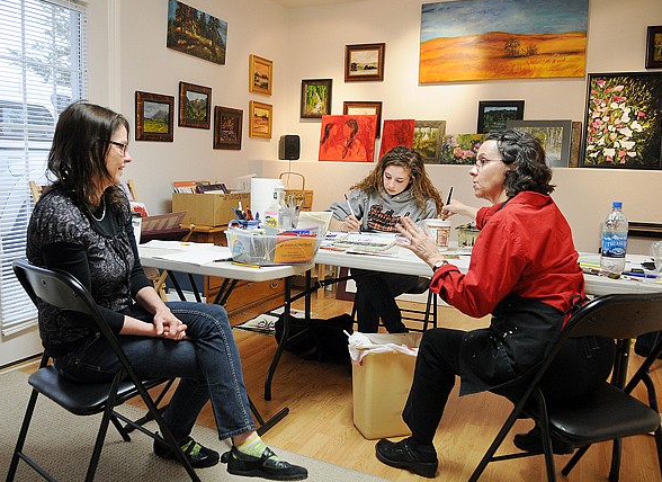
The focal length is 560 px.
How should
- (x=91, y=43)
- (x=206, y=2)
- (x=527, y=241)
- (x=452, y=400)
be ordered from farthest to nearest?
(x=206, y=2), (x=91, y=43), (x=452, y=400), (x=527, y=241)

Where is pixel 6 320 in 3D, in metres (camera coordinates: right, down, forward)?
(-1.71, 0.42, 2.97)

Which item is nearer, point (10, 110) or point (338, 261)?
point (338, 261)

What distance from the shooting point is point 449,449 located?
2.29 metres

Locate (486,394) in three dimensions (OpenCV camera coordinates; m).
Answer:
(0.81, 0.80, 2.91)

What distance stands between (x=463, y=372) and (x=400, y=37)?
3921mm

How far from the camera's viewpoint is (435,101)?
4.98 m

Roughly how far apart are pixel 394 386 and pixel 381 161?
1.54m

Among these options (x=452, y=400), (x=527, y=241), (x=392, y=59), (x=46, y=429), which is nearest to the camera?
(x=527, y=241)

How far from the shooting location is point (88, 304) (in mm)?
1508

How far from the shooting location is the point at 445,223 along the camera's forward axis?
2601 mm

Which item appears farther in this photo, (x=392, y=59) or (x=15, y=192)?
(x=392, y=59)

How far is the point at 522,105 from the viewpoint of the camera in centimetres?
464

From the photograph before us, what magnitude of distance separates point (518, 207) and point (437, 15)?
3.66 m

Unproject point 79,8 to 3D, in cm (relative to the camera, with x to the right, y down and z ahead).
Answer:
(-146, -135, 326)

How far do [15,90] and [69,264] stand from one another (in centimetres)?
177

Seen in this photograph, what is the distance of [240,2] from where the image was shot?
4785mm

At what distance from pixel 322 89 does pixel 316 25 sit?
61 cm

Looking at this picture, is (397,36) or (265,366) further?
(397,36)

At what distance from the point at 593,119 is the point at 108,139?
152 inches

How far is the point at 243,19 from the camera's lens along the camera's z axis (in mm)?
4855

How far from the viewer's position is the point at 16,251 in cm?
301

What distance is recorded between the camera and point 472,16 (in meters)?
4.74
